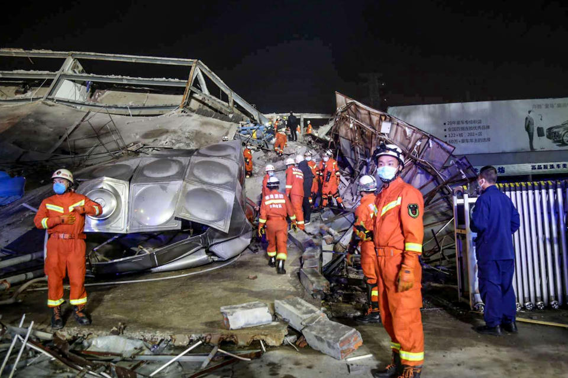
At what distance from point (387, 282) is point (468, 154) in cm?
1279

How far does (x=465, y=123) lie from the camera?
1363cm

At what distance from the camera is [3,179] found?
757 centimetres

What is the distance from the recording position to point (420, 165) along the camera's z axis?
31.7ft

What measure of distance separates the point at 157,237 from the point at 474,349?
6.10 metres

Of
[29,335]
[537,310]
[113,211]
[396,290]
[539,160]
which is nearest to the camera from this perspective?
[396,290]

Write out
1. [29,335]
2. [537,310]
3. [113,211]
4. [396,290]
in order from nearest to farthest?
1. [396,290]
2. [29,335]
3. [537,310]
4. [113,211]

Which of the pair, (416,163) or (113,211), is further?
(416,163)

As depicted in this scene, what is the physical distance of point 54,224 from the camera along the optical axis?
13.6 ft

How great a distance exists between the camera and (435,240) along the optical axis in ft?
26.3

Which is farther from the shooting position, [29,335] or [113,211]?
[113,211]

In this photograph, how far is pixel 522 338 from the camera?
12.0 feet

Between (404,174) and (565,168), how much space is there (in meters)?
7.75

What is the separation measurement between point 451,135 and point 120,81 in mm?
13291

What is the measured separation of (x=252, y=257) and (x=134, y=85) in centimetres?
1297

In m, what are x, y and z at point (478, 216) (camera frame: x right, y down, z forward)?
(2.12, 0.30, 3.89)

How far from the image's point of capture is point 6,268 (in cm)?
600

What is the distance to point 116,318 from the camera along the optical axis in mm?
4453

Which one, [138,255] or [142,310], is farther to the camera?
[138,255]

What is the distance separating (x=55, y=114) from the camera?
11.9 m

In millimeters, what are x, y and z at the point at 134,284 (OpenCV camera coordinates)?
(-2501, 1593, 5973)

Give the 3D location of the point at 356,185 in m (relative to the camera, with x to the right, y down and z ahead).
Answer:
(2.34, -0.12, 11.58)

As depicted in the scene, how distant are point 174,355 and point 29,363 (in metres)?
1.30
